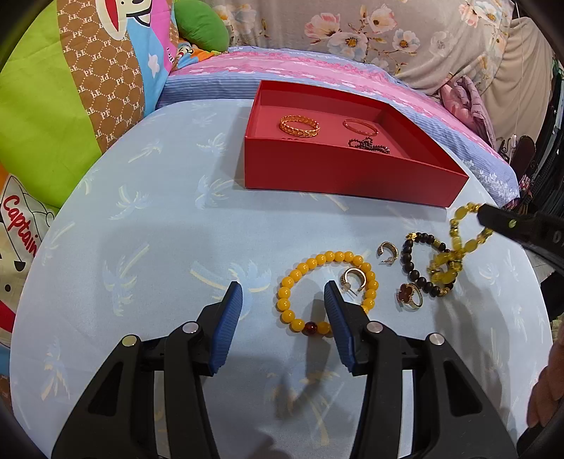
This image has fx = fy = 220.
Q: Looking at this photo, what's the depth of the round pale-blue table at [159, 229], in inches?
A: 5.7 inches
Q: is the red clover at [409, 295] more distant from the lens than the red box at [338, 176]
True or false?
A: False
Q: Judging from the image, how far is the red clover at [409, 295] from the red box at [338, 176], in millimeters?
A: 110 millimeters
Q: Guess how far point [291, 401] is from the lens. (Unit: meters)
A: 0.086 meters
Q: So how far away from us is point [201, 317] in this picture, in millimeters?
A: 84 millimeters
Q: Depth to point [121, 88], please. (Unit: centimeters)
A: 21.2 centimeters
